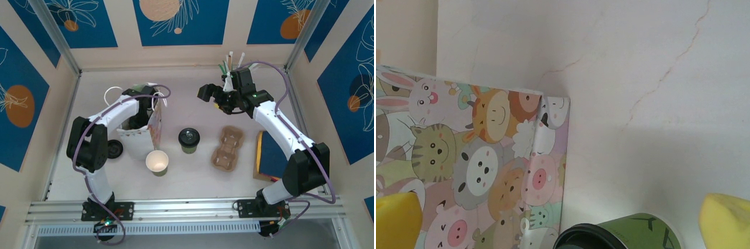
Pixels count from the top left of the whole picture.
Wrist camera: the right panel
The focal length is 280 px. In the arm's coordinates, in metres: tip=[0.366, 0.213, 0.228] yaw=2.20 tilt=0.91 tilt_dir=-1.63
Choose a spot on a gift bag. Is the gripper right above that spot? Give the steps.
Gift bag: at (472, 171)
Where the gripper would land: (731, 156)
Error right in the image ≈ -0.182 m
Error up in the image ≈ -0.019 m
Image right, in the arm's axes = (cos(yaw), sin(yaw)) = (cos(2.20), sin(2.20)) = (-0.589, 0.808)
Image up, in the arm's axes = (-sin(yaw), cos(yaw)) = (-0.808, -0.589)
Move = error right × image right + error up × image up = -0.182 × (-0.589, 0.808) + (-0.019) × (-0.808, -0.589) = (0.123, -0.136) m
New position = tip + move = (0.366, 0.213) + (0.123, -0.136) = (0.489, 0.077) m
Distance to move = √(0.123² + (-0.136)²) = 0.183 m
Lined up (within 0.02 m)? 0.183 ≥ 0.02, so no
